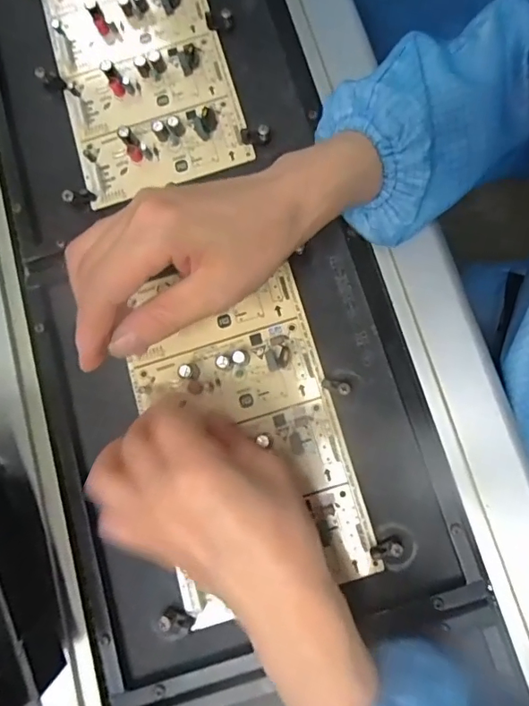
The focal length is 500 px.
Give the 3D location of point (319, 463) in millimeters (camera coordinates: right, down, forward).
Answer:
(36, 71, 324)

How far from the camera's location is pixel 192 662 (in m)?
0.315

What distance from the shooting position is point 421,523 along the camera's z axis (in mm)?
309

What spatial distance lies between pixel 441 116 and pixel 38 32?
0.325m

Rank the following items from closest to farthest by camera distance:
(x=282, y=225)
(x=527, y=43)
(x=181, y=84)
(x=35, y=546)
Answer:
(x=282, y=225) < (x=527, y=43) < (x=35, y=546) < (x=181, y=84)

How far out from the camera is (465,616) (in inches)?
11.45

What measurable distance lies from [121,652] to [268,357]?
0.199m

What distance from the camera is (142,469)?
26.1 centimetres

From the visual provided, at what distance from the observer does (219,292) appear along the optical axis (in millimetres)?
244

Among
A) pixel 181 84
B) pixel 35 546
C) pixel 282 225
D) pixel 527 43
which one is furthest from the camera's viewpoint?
pixel 181 84

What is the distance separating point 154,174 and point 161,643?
31.3 centimetres

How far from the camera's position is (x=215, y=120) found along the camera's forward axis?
14.33 inches

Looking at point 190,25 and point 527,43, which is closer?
point 527,43

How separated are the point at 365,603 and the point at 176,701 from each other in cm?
12.3

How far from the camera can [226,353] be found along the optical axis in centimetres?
34.2

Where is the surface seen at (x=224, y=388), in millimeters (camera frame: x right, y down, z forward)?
(-26, 23, 340)

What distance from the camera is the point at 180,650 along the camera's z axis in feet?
1.046

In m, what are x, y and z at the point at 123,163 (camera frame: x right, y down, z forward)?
(-0.103, -0.141, 0.373)

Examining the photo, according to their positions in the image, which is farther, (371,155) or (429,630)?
(429,630)

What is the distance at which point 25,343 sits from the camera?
1.167ft

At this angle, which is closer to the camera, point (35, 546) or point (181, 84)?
point (35, 546)

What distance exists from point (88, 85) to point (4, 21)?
8.9 cm

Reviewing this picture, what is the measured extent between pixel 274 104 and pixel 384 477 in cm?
27.4
